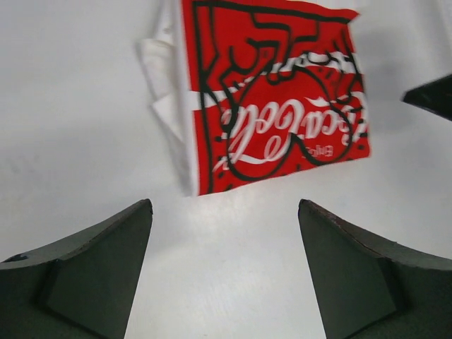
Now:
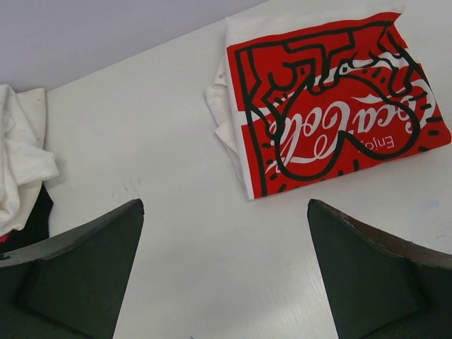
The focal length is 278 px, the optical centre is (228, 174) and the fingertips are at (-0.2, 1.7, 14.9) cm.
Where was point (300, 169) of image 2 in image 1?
[249, 169]
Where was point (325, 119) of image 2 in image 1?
[280, 118]
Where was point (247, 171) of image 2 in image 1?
[195, 166]
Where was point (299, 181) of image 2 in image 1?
[245, 181]
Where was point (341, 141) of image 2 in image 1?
[291, 145]
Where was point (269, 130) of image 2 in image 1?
[221, 119]
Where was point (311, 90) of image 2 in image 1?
[269, 77]
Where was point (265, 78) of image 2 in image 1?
[225, 52]
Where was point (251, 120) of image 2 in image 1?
[204, 105]
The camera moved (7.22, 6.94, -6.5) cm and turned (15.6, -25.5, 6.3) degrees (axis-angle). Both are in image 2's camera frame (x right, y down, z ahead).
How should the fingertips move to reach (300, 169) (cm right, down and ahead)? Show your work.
Match in image 1: (249, 169)
Lens distortion: small
With the camera's turn undone = (249, 169) rotated by (-15.6, 25.5, -6.3) degrees = (395, 242)
Shift in x = 395 - 300 = 95 px
Pixels from centre = 395 - 228 = 167 px
Depth = (focal length · move right - pixels from centre · move ahead) / shift = (278 · 7.22 - 167 · (-6.5)) / 95 = (2007.16 - (-1085.5)) / 95 = 3092.66 / 95 = 32.6 cm
Right of the camera = (x - centre x) · depth / focal length = (300 - 228) · 32.6 / 278 = 8.4 cm
Down from the camera = (y - centre y) · depth / focal length = (169 - 174) · 32.6 / 278 = -0.6 cm
From the fingertips = (right, down, depth) - fingertips = (8.4, -0.6, 32.6) - (-0.2, 1.7, 14.9) = (8.6, -2.3, 17.7) cm
Is that point where the fingertips would close? no
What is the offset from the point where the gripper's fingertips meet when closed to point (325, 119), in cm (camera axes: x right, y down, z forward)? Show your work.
Match in image 1: (280, 118)
Lens distortion: small
With the camera's turn undone = (280, 118) rotated by (-15.6, 25.5, -6.3) degrees = (424, 178)
Shift in x = 424 - 325 = 99 px
Pixels from centre = 424 - 228 = 196 px
Depth = (focal length · move right - pixels from centre · move ahead) / shift = (278 · 7.22 - 196 · (-6.5)) / 99 = (2007.16 - (-1274)) / 99 = 3281.16 / 99 = 33.1 cm
Right of the camera = (x - centre x) · depth / focal length = (325 - 228) · 33.1 / 278 = 11.5 cm
Down from the camera = (y - centre y) · depth / focal length = (119 - 174) · 33.1 / 278 = -6.5 cm
From the fingertips = (right, down, depth) - fingertips = (11.5, -6.5, 33.1) - (-0.2, 1.7, 14.9) = (11.7, -8.2, 18.2) cm
Is that point where the fingertips would close? no
